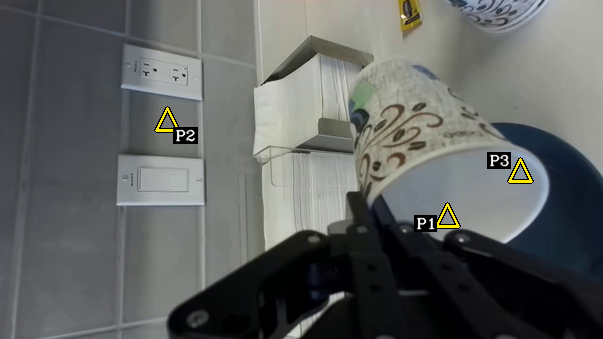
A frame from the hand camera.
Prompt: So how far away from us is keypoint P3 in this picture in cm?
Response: Close to 16.0 centimeters.

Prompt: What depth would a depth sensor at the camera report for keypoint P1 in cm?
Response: I'd say 19.2 centimeters.

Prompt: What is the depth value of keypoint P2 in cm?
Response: About 53.2 centimeters from the camera.

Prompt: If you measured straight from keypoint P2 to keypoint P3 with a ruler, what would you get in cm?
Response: Looks like 49.2 centimeters.

